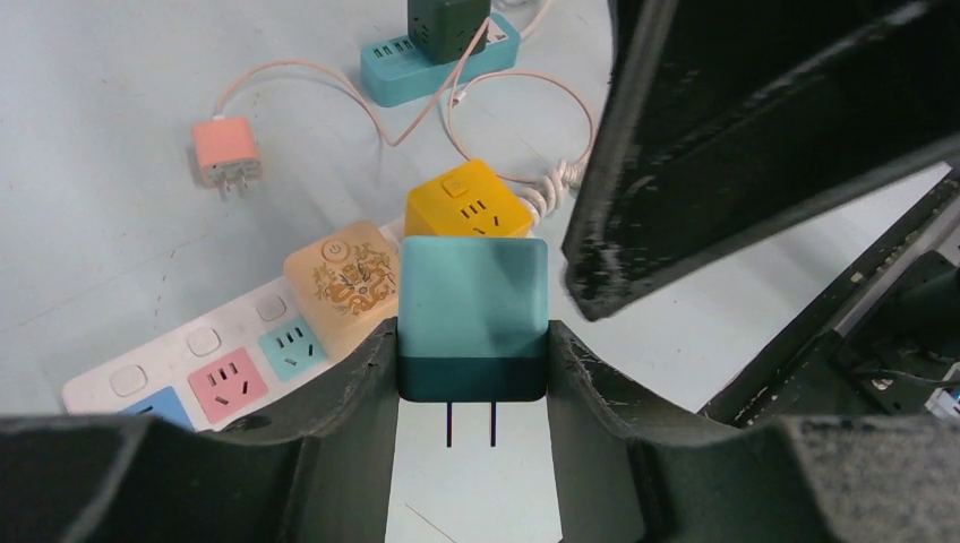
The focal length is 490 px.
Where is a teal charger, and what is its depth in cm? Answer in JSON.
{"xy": [471, 319], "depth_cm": 12.9}
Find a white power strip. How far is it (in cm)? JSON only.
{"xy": [145, 384], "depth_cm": 27.2}
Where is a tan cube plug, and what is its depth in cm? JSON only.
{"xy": [341, 272], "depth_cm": 26.3}
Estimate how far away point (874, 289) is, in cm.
44.5
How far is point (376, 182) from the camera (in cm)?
40.5
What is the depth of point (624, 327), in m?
0.381
